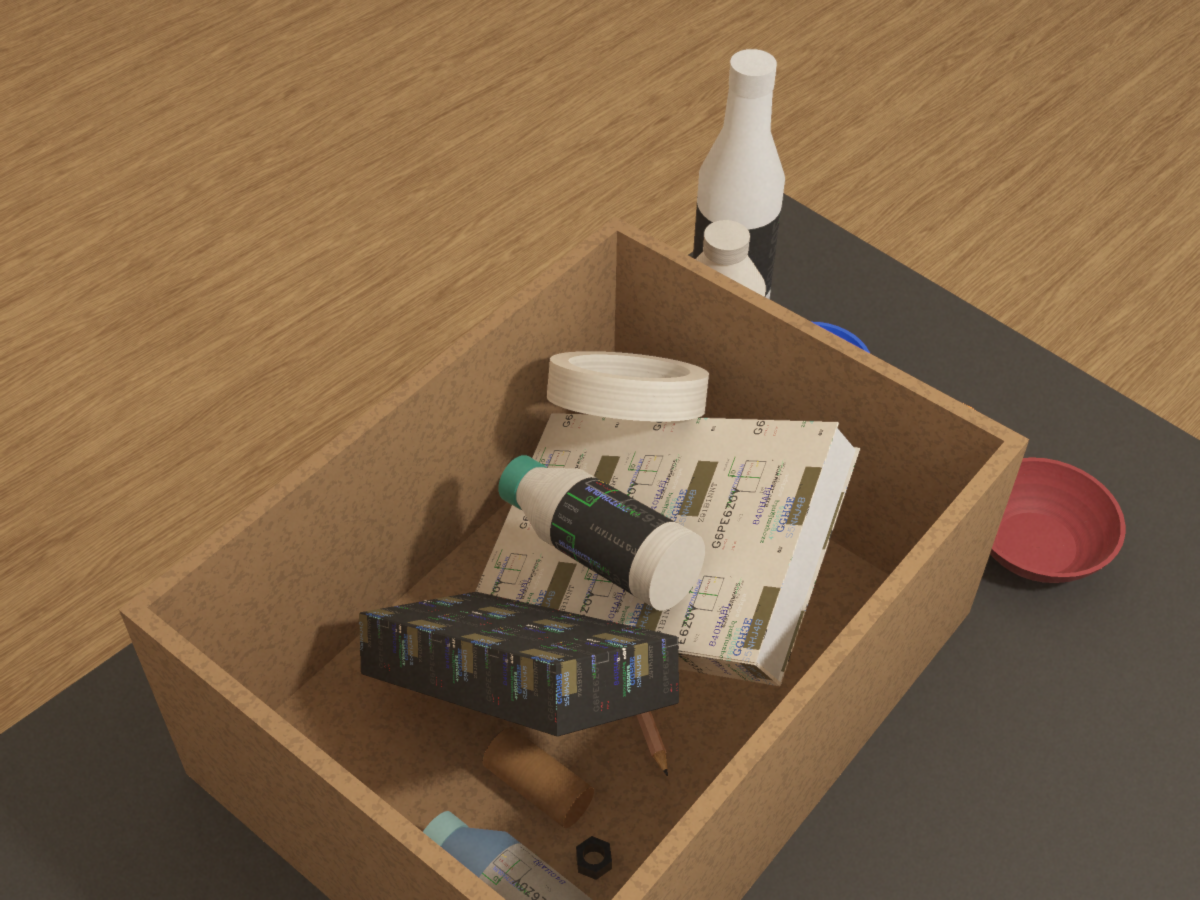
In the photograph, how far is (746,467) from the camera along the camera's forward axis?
854 millimetres

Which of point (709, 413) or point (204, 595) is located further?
point (709, 413)

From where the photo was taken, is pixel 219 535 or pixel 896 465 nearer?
pixel 219 535

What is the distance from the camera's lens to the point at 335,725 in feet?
2.944

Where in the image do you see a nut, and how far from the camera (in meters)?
(594, 847), 0.841 meters

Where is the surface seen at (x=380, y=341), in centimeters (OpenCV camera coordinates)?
(-35.5, -17.5, 239.1)

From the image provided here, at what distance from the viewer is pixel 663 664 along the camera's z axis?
2.581 feet

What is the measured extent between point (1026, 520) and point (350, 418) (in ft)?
4.745

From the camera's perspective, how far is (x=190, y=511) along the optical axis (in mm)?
2158

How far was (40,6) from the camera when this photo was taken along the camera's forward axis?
3.014 metres

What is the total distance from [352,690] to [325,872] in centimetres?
14.1

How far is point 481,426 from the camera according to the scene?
93.2 cm

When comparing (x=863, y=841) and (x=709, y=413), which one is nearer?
(x=863, y=841)

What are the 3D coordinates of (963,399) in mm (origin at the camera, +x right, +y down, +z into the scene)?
(266, -37, 1084)

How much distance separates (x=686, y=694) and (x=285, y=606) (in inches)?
9.85

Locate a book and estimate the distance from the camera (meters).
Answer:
[721, 495], 0.854 meters

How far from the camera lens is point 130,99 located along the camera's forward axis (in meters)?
2.811

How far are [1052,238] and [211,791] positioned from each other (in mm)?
2067

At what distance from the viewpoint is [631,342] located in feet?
3.308
